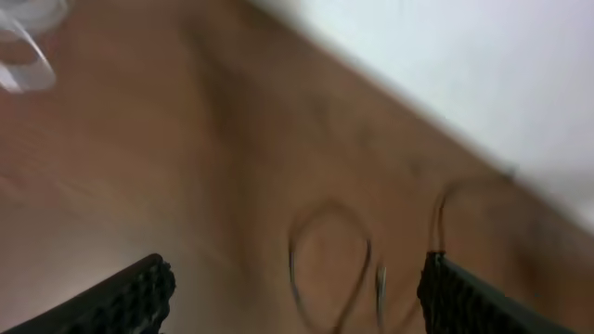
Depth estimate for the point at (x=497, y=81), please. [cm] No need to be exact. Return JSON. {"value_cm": 41}
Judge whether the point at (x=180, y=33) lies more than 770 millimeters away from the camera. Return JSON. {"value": false}
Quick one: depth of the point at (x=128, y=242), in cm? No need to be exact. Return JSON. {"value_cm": 34}
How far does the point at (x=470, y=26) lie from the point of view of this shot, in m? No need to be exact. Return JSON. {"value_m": 0.35}
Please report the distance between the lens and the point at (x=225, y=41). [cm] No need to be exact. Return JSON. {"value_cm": 41}
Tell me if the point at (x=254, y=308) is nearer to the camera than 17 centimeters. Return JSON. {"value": false}
